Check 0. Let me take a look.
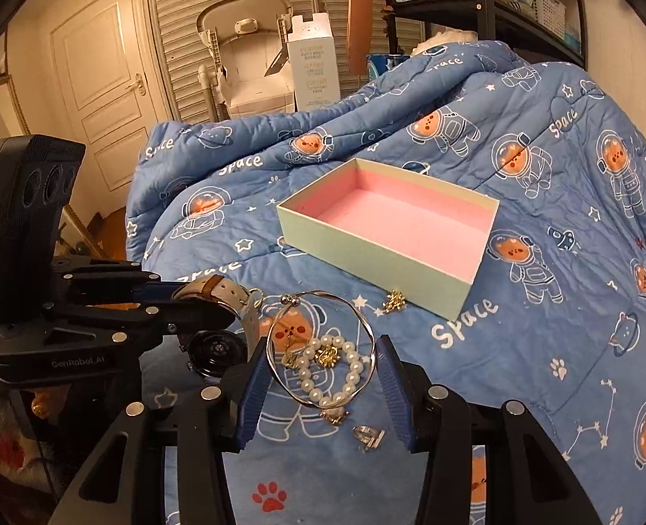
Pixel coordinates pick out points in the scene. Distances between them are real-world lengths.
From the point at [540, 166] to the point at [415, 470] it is 16.1 inches.
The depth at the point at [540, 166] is 11.0 inches.
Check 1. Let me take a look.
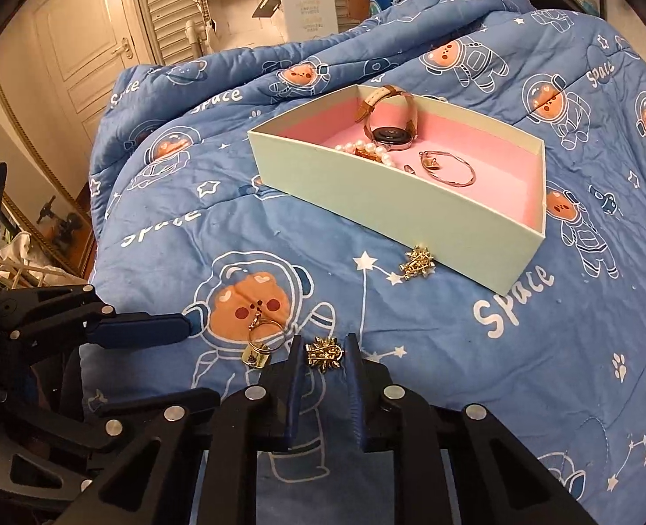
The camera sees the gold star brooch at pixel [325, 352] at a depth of 4.7 inches.
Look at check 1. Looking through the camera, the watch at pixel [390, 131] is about 9.3 inches away.
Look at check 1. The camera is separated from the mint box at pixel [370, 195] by 5.8 inches.
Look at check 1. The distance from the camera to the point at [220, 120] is 11.1 inches.
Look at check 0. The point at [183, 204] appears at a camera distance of 14.1 inches.
